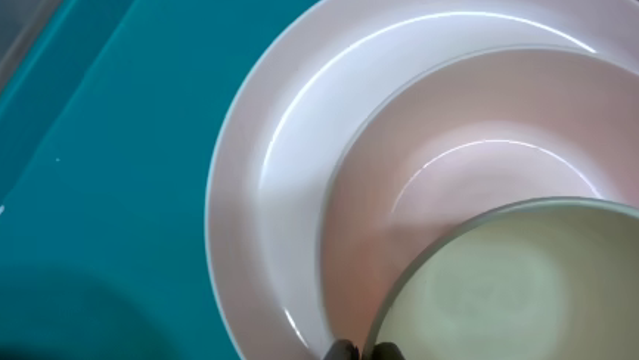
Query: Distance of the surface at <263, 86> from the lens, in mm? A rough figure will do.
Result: 178
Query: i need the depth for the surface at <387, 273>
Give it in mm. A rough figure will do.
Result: 155
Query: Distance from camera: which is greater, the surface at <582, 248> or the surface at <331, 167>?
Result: surface at <331, 167>
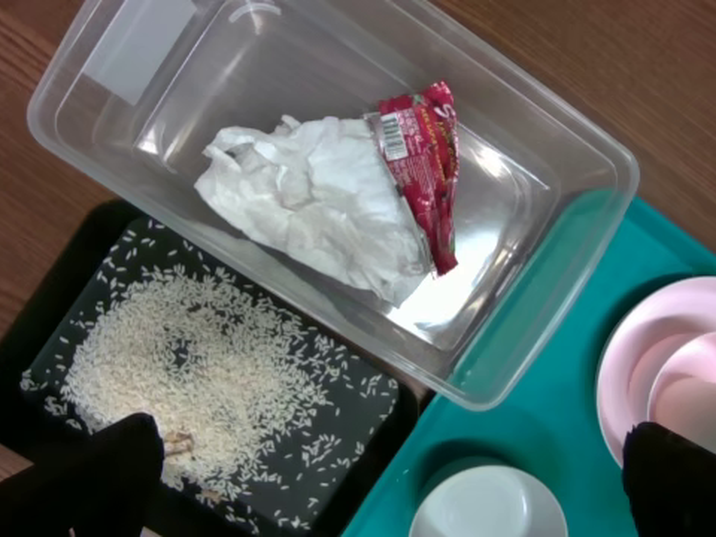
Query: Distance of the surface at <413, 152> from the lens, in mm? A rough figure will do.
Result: 347
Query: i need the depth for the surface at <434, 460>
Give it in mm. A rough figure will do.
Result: 390
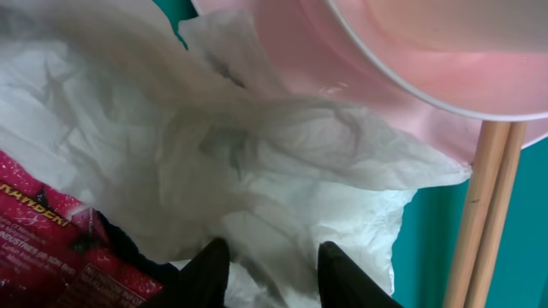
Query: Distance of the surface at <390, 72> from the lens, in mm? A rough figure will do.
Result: 62
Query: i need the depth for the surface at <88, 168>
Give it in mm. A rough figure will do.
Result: 86
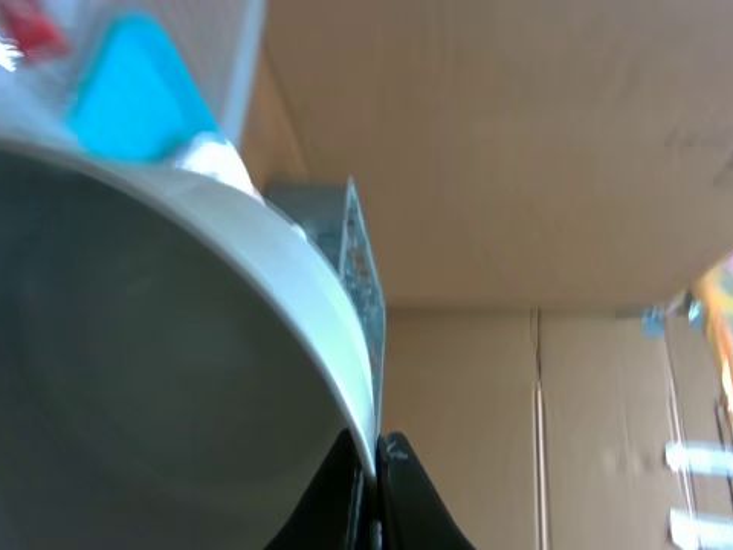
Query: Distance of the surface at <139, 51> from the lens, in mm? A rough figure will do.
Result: 329
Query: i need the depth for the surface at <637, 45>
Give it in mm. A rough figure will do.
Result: 542
